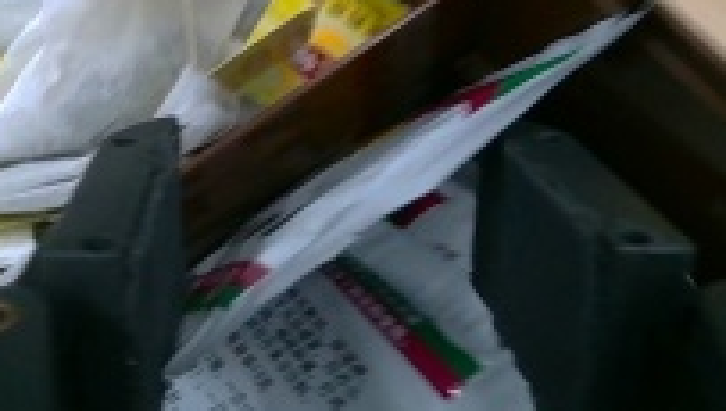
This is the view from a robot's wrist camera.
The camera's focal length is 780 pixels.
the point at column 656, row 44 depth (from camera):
11.8 cm
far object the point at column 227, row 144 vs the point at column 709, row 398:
The point at column 227, row 144
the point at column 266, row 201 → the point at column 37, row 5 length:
5.2 cm
